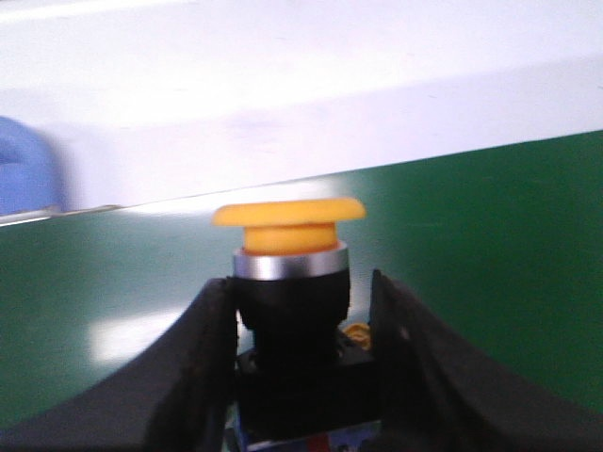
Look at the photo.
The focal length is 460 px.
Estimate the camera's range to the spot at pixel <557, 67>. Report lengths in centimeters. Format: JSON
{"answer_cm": 34.2}
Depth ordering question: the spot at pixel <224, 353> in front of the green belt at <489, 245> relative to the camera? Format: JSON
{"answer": true}
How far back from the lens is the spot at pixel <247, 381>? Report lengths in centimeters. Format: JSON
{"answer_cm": 10.7}
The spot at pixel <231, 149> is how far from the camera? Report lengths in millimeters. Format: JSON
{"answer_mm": 323}
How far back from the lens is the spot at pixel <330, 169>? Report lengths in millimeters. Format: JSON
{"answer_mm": 322}
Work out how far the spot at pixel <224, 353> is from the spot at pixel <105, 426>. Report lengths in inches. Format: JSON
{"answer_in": 1.8}
